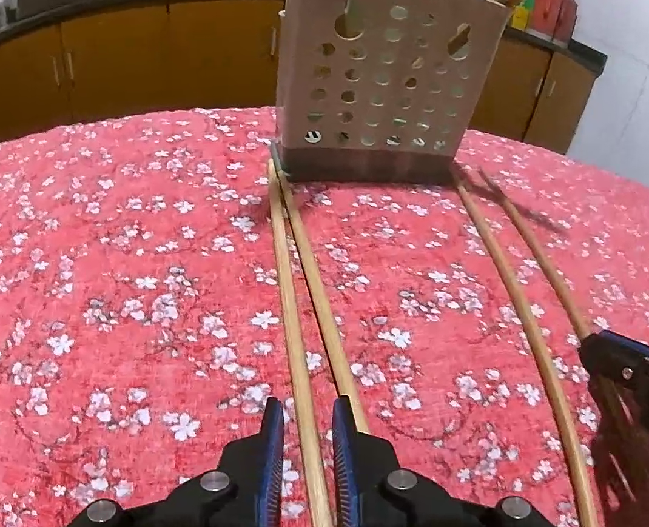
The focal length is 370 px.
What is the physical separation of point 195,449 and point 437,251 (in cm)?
15.9

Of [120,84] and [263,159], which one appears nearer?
[263,159]

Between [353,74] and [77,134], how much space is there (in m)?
0.252

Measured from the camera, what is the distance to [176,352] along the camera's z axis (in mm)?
138

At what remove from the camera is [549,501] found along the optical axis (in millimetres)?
107

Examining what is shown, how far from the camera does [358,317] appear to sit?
0.536 feet

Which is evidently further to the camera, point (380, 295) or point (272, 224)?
point (272, 224)

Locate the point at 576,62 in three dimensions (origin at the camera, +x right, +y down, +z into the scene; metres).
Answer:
(1.218, -1.028, 1.320)

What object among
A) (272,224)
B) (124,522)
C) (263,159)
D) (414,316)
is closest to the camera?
(124,522)

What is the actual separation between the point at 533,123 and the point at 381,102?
176.9cm

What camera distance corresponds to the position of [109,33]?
0.914 m

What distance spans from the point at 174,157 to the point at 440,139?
18.8 cm

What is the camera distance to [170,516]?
5.6 centimetres

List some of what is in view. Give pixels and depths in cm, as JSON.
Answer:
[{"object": "perforated beige utensil holder", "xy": [386, 97], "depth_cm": 21.4}]

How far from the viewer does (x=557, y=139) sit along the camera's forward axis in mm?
1638

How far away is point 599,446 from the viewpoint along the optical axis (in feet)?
0.413

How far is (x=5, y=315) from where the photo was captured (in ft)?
0.439

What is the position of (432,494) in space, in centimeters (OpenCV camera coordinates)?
(2.4, 4.8, 6.6)
